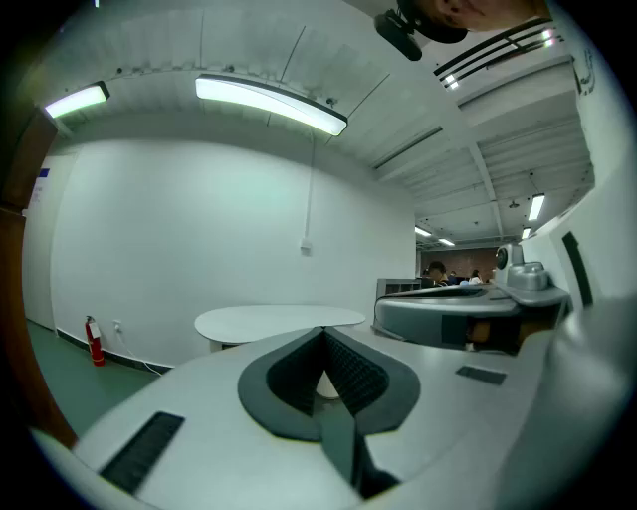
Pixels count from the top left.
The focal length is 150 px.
What is the distance between the camera and the desk near column 279, row 321 in meters? Roughly is fine. ~0.9 meters
Distance, the spot at column 381, row 136 to the spot at column 293, row 343 in meters? Roughly is fine. ~2.0 meters
What's farther from the viewpoint: the spot at column 351, row 173 or the spot at column 450, row 206? the spot at column 450, row 206
Next, the distance between the spot at column 450, row 206 and the spot at column 280, row 313. [meters] Roughly is fine. ~3.7 meters
